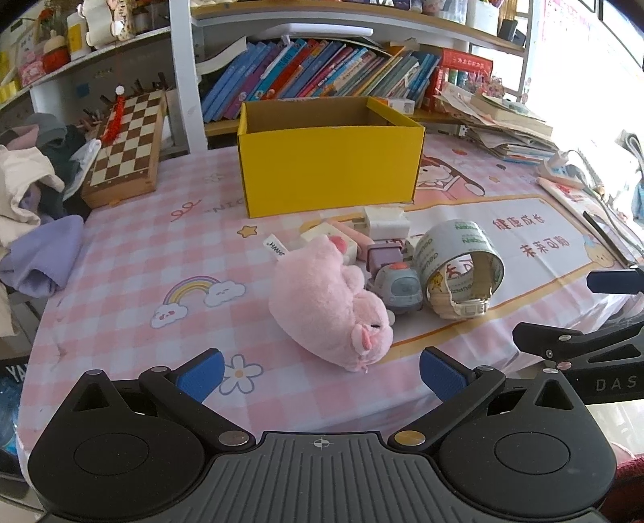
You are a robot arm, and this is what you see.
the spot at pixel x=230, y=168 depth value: 51.0 cm.
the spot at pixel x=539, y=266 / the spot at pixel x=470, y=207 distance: 15.0 cm.
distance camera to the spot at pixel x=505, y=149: 59.0 cm.
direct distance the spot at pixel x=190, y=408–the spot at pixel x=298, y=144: 32.4 cm.
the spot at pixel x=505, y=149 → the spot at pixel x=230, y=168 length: 63.2 cm.
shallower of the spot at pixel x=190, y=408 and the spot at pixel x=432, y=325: The spot at pixel x=190, y=408.
